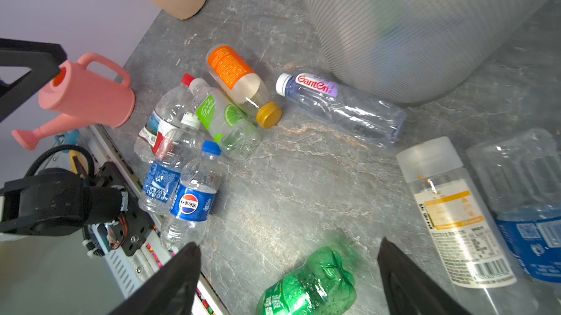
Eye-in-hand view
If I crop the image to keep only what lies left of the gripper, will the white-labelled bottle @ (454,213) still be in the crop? no
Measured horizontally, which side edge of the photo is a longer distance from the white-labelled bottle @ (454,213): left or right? left
